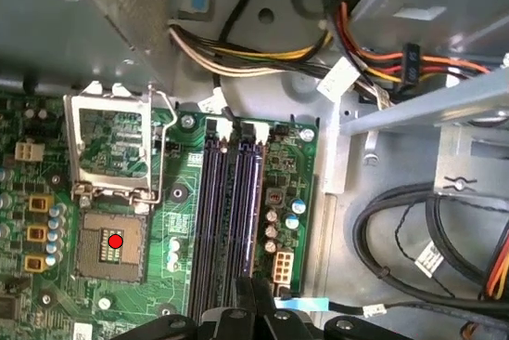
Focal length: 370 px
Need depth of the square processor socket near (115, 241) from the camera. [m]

0.224 m

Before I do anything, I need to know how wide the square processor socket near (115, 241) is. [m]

0.040 m

